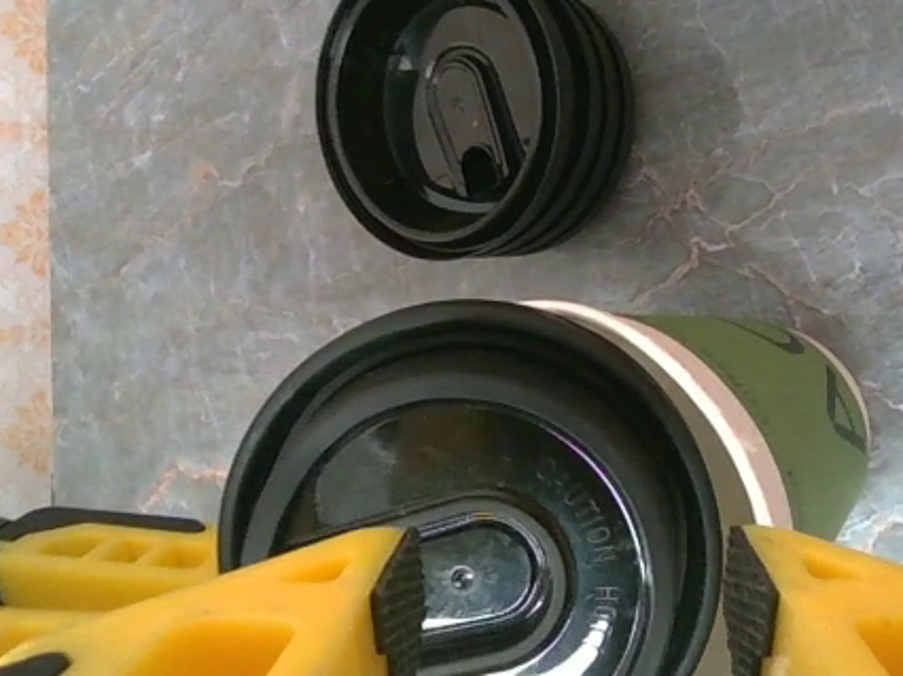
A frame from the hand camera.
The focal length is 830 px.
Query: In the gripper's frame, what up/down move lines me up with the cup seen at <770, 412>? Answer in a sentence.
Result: Move 2.6 cm down.
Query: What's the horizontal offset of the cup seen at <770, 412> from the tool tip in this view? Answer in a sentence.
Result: My estimate is 3.8 cm right.
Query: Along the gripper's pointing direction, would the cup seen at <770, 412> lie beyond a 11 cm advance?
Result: No
